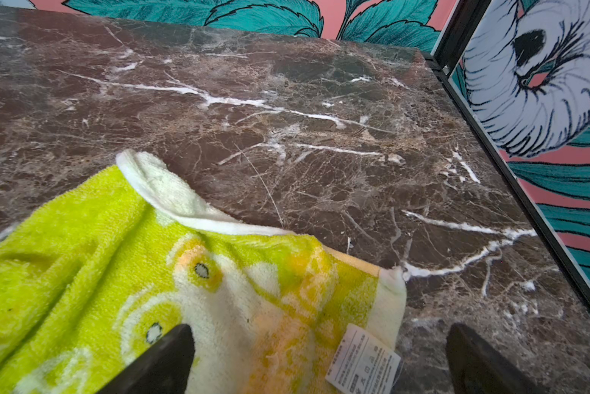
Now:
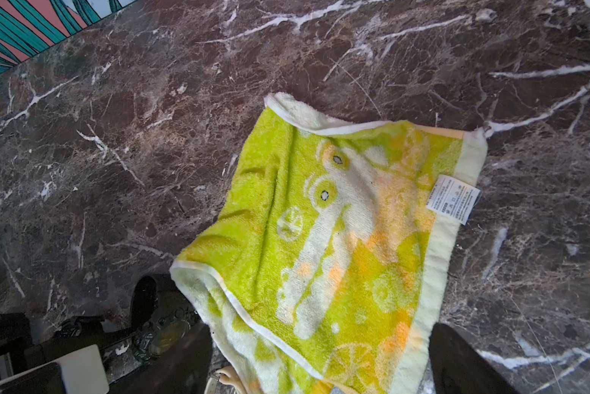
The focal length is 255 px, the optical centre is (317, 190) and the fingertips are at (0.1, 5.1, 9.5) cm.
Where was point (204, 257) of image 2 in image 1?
out of view
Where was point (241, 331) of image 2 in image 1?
out of view
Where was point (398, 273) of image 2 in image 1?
out of view
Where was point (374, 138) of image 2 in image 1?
[267, 250]
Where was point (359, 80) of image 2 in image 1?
[264, 177]
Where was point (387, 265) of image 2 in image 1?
out of view
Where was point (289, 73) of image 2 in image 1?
[175, 142]
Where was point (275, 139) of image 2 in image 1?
[107, 214]
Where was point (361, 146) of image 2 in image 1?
[246, 257]
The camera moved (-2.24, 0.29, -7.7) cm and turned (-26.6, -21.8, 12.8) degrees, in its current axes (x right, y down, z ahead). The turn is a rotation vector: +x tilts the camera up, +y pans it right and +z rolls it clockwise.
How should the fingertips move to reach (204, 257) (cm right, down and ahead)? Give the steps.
Same point in image 1: out of view, so can't triangulate
Depth by eye ≈ 24.9 cm
Right of the camera ≈ -11.1 cm
Down from the camera ≈ 6.1 cm
Offset = (right, down, depth) - fingertips = (-11.1, 6.1, 24.9) - (0.1, 5.1, 9.5) = (-11.2, 1.0, 15.4) cm
Would closing now pinch that exact spot? no
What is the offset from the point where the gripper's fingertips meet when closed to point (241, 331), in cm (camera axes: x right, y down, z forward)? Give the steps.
Same point in image 1: out of view, so can't triangulate
Depth by eye ≈ 24.4 cm
Right of the camera ≈ -7.3 cm
Down from the camera ≈ 12.6 cm
Offset = (right, down, depth) - fingertips = (-7.3, 12.6, 24.4) - (0.1, 5.1, 9.5) = (-7.4, 7.5, 14.9) cm
Would closing now pinch that exact spot? no
